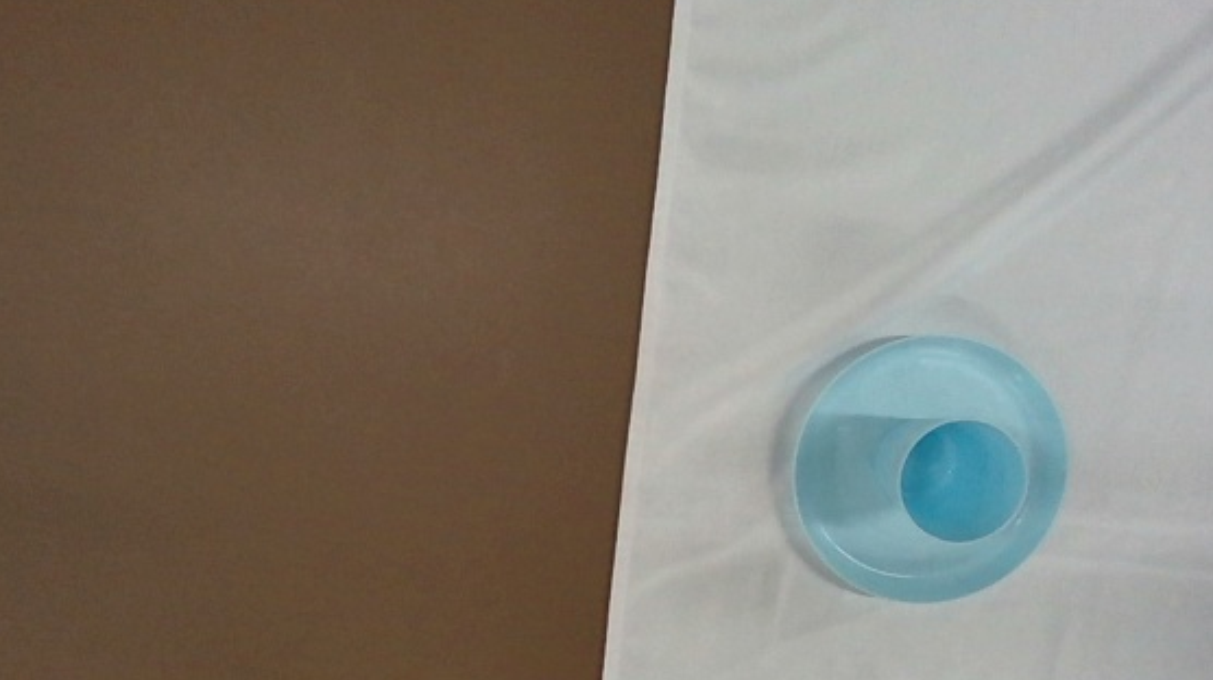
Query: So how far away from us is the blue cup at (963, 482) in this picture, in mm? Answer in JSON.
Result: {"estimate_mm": 554}
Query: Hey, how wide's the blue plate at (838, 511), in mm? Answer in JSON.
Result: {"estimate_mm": 195}
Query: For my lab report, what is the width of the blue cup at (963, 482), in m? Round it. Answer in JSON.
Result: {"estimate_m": 0.19}
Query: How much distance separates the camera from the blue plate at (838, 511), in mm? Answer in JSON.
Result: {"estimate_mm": 588}
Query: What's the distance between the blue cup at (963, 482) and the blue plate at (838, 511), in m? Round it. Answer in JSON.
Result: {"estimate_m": 0.08}
